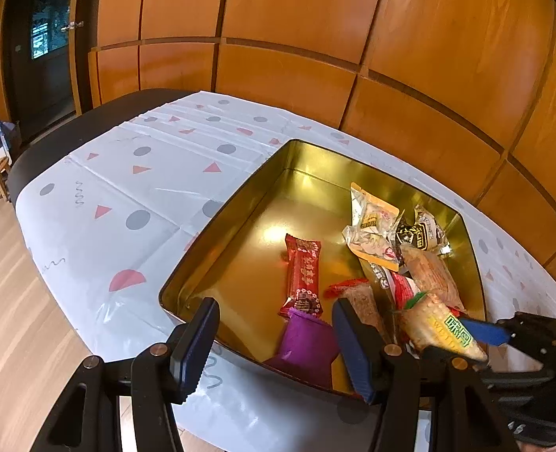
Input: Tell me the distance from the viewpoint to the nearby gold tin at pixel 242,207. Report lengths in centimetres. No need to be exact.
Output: The depth is 24 centimetres.
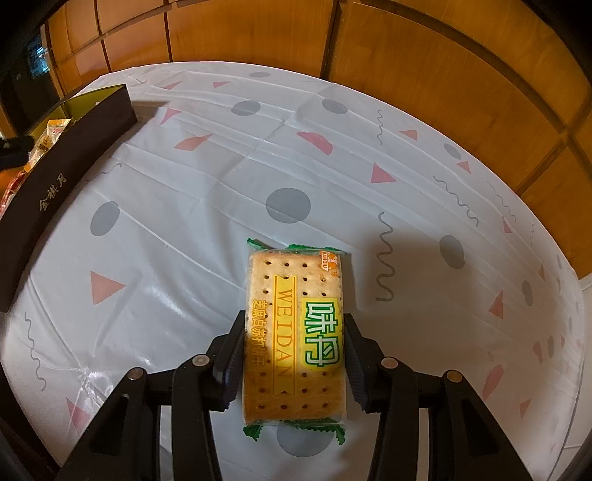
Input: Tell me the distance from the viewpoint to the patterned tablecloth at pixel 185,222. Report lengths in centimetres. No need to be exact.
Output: The depth is 14 centimetres.
